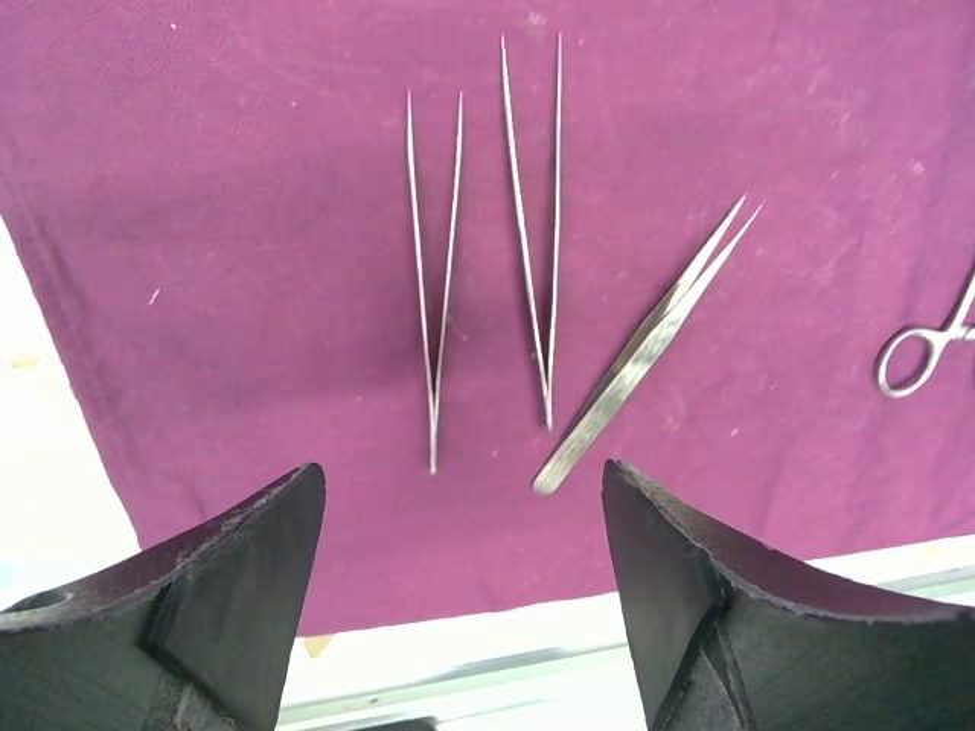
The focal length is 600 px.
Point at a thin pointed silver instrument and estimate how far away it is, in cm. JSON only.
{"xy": [658, 328], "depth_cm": 21.2}
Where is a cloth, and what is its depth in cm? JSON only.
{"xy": [204, 194], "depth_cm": 18.3}
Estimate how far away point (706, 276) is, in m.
0.204
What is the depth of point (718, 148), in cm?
19.6
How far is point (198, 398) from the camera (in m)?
0.209
